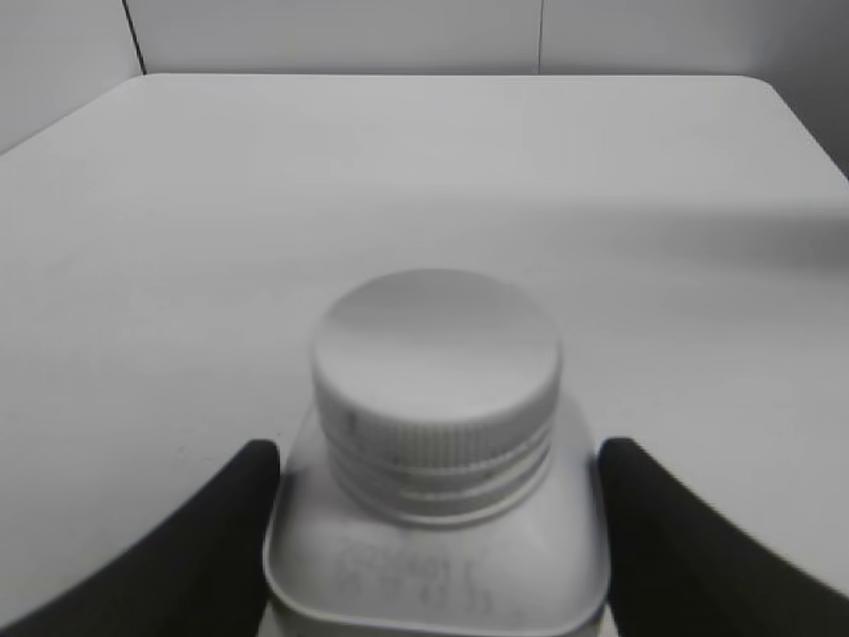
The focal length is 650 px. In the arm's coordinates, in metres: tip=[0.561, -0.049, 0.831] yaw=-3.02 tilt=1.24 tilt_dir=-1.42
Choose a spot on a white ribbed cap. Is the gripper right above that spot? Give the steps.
White ribbed cap: pixel (438, 361)
Spot straight below the gripper: (439, 489)
Offset right in the image ~ 0.003 m
Offset up in the image ~ -0.003 m
Image right, in the arm's axes = (cos(yaw), sin(yaw)) = (cos(-3.02), sin(-3.02)) = (-0.993, -0.121)
Image up, in the arm's axes = (-sin(yaw), cos(yaw)) = (0.121, -0.993)
Move = offset right * image right + offset up * image up = 0.003 * (-0.993, -0.121) + (-0.003) * (0.121, -0.993) = (-0.003, 0.003) m
Goal = tip + move = (0.561, -0.049) + (-0.003, 0.003) = (0.558, -0.046) m
Length of the move = sqrt((-0.003)**2 + 0.003**2) = 0.004 m
Lined up (within 0.02 m)? 0.004 < 0.02, so yes
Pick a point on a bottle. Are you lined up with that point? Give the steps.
Bottle: pixel (438, 510)
Spot straight below the gripper: (439, 489)
Offset right in the image ~ 0.002 m
Offset up in the image ~ -0.018 m
Image right, in the arm's axes = (cos(yaw), sin(yaw)) = (cos(-3.02), sin(-3.02)) = (-0.993, -0.121)
Image up, in the arm's axes = (-sin(yaw), cos(yaw)) = (0.121, -0.993)
Move = offset right * image right + offset up * image up = 0.002 * (-0.993, -0.121) + (-0.018) * (0.121, -0.993) = (-0.004, 0.018) m
Goal = tip + move = (0.561, -0.049) + (-0.004, 0.018) = (0.557, -0.031) m
Length of the move = sqrt((-0.004)**2 + 0.018**2) = 0.018 m
Lined up (within 0.02 m)? 0.018 < 0.02, so yes
